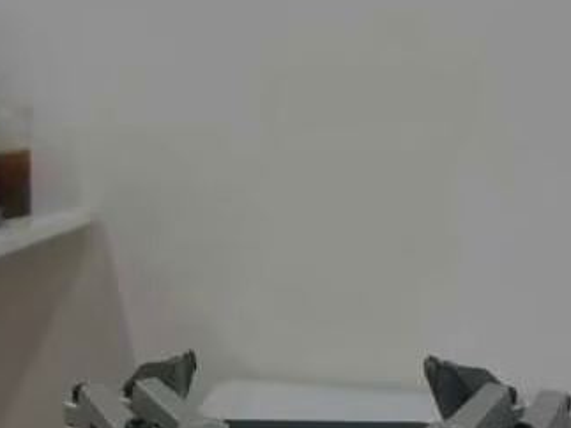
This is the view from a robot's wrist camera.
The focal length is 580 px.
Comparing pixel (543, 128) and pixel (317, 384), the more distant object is pixel (317, 384).
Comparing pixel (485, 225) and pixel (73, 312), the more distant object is pixel (73, 312).
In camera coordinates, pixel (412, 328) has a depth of 65 centimeters.
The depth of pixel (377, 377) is 67 centimeters.
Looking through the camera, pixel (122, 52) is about 69 centimeters away.
